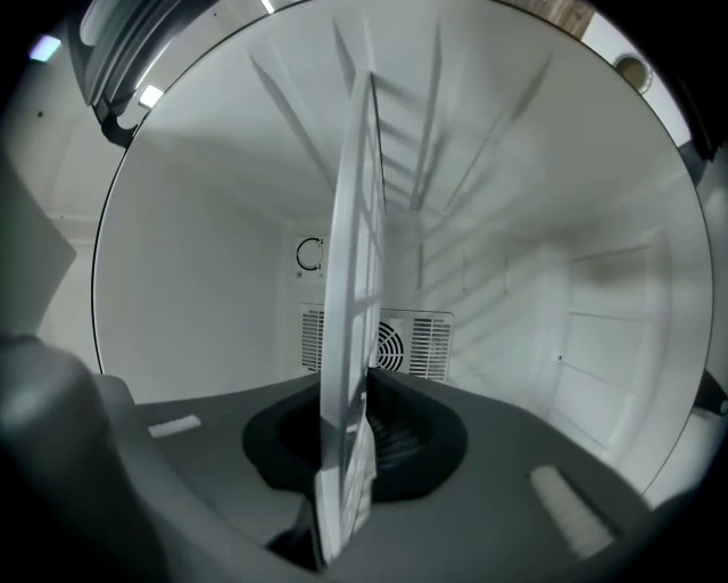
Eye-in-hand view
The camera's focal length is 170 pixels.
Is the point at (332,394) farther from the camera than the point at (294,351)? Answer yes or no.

no

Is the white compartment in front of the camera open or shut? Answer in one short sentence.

The white compartment is open.

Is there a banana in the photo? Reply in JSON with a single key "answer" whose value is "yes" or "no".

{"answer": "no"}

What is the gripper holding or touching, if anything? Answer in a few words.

A white slatted panel

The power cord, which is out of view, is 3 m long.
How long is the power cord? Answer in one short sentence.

The power cord is 3 m long.

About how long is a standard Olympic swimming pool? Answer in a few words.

50 metres

